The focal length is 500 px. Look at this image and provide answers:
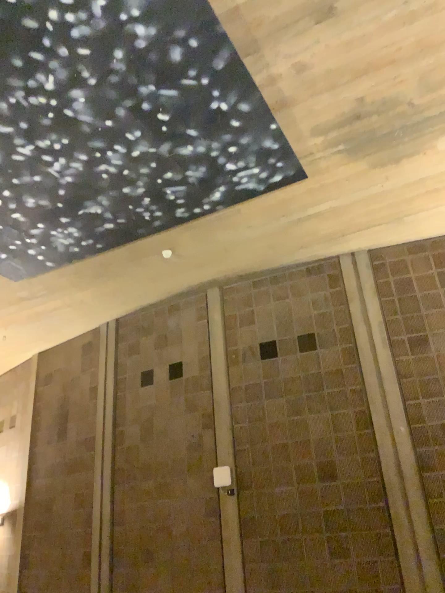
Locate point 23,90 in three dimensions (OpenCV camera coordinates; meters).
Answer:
(-1.46, -1.47, 3.65)

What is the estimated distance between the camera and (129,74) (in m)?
3.58

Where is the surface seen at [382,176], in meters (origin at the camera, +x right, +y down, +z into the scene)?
(1.60, -1.14, 4.93)

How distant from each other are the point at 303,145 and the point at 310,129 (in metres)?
0.21

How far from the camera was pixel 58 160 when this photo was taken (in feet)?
14.2

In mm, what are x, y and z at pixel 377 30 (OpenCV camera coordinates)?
(1096, -1826, 3479)

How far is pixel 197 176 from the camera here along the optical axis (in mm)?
4746

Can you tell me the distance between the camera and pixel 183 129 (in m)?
4.11

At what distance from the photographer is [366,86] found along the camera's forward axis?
3902mm

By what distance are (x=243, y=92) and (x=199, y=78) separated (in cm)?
37

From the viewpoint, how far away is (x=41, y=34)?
3260 mm

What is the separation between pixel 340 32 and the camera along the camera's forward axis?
3.47 meters

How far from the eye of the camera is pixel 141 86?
3680 mm

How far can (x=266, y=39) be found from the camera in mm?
3486
